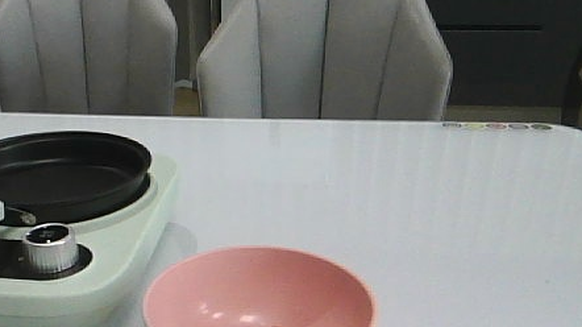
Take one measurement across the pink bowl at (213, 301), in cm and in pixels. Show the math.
Real size ≈ 12.7 cm
Edges: (145, 323), (373, 313)
Apparent size = √((373 − 145)² + (323 − 313)²) = 228 px
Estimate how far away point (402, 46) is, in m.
1.209
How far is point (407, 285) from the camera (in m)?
0.497
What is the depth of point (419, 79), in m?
1.178
